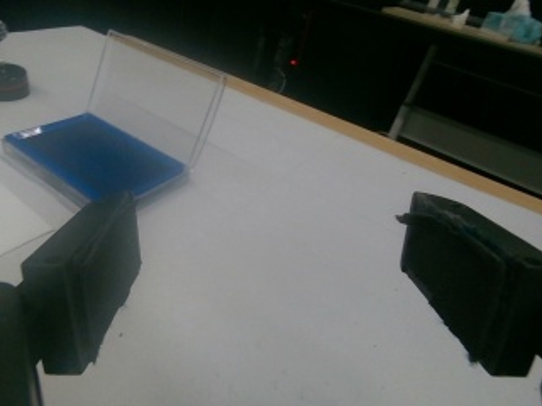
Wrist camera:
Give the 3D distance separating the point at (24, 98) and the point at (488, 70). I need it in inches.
That's roughly 64.6 inches.

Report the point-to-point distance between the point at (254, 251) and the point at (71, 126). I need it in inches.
Just about 8.3 inches.

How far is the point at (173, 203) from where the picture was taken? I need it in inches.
The depth is 11.5 inches.

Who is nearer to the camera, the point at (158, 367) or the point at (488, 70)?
The closer one is the point at (158, 367).

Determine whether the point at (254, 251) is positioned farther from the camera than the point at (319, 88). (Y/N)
N

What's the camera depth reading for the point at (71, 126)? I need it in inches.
The camera is 12.8 inches from the point at (71, 126).

